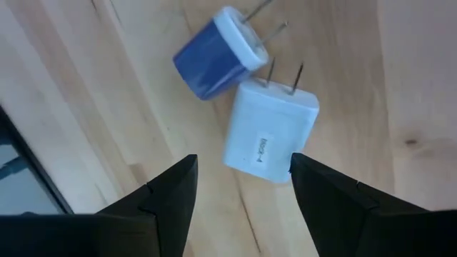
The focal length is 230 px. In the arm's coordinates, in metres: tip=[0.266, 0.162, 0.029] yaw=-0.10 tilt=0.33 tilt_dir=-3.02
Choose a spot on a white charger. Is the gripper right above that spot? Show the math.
White charger: at (275, 111)
Where the gripper would land: (255, 156)
Gap right in the image ≈ 0.008 m
Gap up in the image ≈ 0.025 m
Image right, in the arm's axes = (cos(yaw), sin(yaw)) = (cos(-0.10), sin(-0.10)) = (0.995, -0.100)
Image up, in the arm's axes = (-sin(yaw), cos(yaw)) = (0.100, 0.995)
Move = gap right × image right + gap up × image up = 0.008 × (0.995, -0.100) + 0.025 × (0.100, 0.995) = (0.010, 0.024) m
New position = tip + move = (0.266, 0.162) + (0.010, 0.024) = (0.276, 0.186) m
Distance to move = √(0.010² + 0.024²) = 0.026 m
Lined up (within 0.02 m)? 0.026 ≥ 0.02, so no
